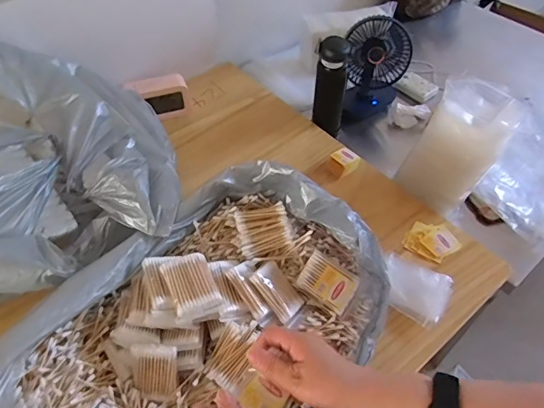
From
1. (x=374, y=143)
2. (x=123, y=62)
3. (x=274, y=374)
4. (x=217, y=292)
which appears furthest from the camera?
(x=374, y=143)

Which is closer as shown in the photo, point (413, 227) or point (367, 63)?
point (413, 227)

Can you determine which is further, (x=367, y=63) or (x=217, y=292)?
(x=367, y=63)

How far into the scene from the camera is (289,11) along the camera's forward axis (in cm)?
106.9

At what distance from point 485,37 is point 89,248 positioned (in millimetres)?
1315

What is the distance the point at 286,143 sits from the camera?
93.1 centimetres

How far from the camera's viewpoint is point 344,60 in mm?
862

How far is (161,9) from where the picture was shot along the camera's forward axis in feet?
3.162

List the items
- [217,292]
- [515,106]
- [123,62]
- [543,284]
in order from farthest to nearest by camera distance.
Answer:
1. [543,284]
2. [123,62]
3. [515,106]
4. [217,292]

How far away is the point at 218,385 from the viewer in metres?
0.529

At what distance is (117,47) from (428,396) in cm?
89.5

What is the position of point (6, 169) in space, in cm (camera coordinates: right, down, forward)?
(-40.9, -5.3, 68.4)

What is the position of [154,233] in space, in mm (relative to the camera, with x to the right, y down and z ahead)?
(-157, 39, 594)

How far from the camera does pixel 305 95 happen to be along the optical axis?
1075mm

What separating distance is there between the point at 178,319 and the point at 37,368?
165 millimetres

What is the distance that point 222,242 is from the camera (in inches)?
25.09

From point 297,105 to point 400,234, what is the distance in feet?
1.499

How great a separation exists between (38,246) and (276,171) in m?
0.327

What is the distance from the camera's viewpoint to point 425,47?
143.1 cm

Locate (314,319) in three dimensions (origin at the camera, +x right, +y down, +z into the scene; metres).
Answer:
(0.056, 0.152, 0.586)

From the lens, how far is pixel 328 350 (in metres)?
0.455

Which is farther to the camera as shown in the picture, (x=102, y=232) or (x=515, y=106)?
(x=515, y=106)

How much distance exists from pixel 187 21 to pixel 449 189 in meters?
0.672
